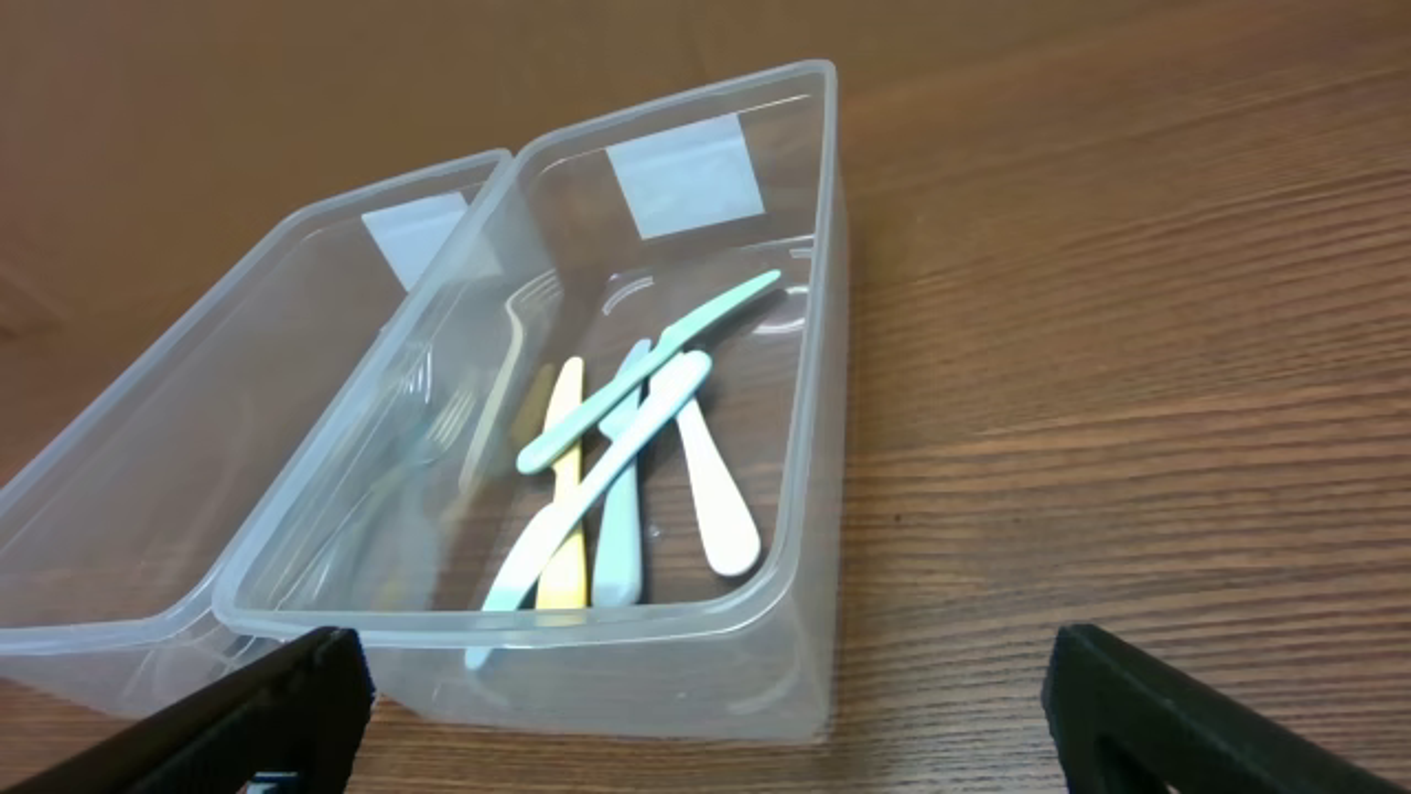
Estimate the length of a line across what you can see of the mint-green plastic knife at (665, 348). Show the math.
Physical size ≈ 16.1 cm
Opposite edges: (519, 467), (756, 276)
Apparent size = √((756 - 519)² + (467 - 276)²) = 304 px
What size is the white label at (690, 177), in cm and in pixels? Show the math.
Physical size ≈ 7.8 cm
Opposite edges: (625, 195), (749, 162)
Apparent size = √((749 - 625)² + (195 - 162)²) = 128 px
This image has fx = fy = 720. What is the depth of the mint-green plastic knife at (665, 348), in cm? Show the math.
Depth = focal length × physical size / apparent size = 720 × 16.1 / 304 = 38.1 cm
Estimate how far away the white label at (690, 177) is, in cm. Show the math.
Depth = focal length × physical size / apparent size = 720 × 7.8 / 128 = 43.9 cm
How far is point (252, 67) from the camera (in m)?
0.600
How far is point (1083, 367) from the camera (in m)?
0.295
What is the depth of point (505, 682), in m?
0.210
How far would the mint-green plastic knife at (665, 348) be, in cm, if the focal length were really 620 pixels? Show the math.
Depth = focal length × physical size / apparent size = 620 × 16.1 / 304 = 32.8 cm
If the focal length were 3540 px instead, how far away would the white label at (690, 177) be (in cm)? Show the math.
Depth = focal length × physical size / apparent size = 3540 × 7.8 / 128 = 215.7 cm
